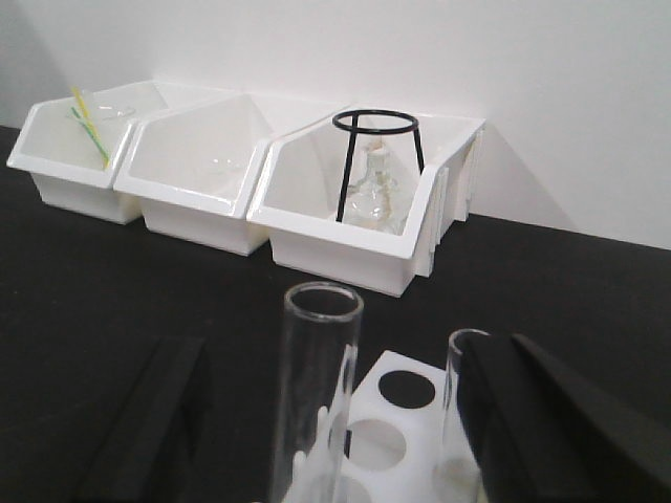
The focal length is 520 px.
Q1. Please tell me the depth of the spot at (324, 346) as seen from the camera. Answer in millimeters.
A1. 117 mm

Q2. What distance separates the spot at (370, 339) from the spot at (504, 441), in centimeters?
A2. 31.3 cm

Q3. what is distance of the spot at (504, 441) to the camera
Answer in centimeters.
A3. 8.3 cm

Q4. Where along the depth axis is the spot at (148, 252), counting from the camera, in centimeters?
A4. 51.2 cm

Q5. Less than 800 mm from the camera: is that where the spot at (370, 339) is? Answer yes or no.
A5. yes

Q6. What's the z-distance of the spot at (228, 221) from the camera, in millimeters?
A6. 490 mm

